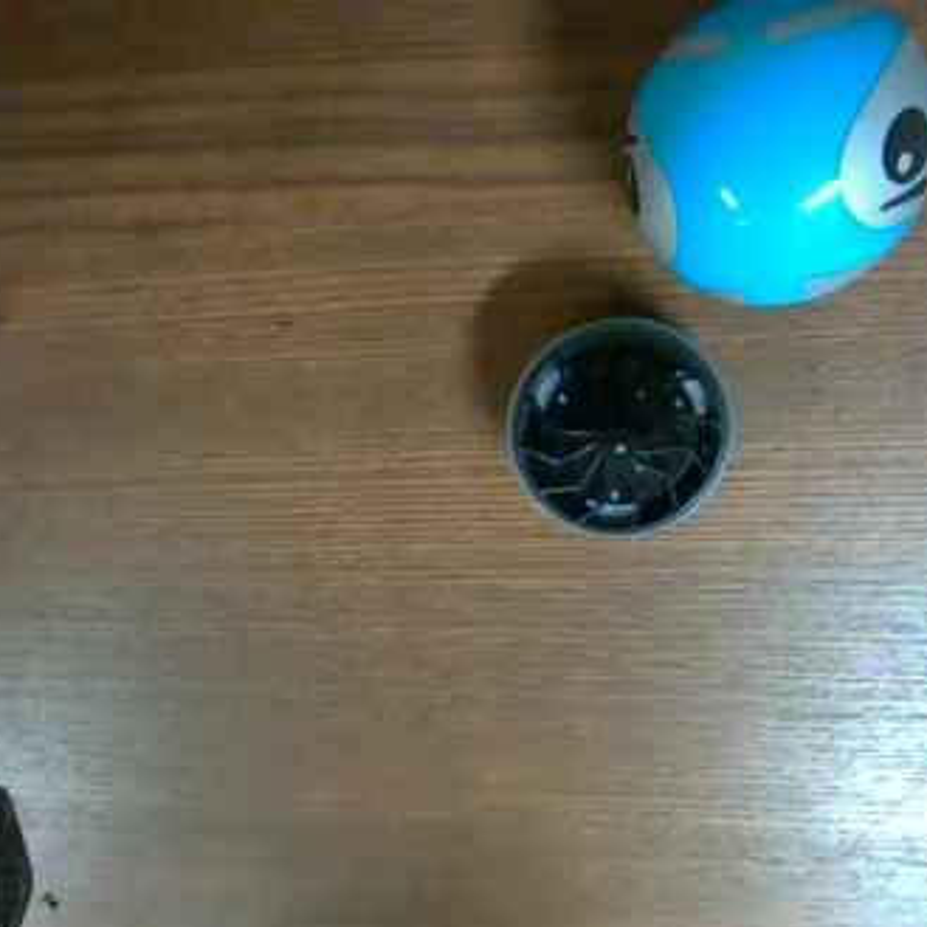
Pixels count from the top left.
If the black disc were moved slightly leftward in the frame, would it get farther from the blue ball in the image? Yes.
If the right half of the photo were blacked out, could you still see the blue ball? No.
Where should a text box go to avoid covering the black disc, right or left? Left.
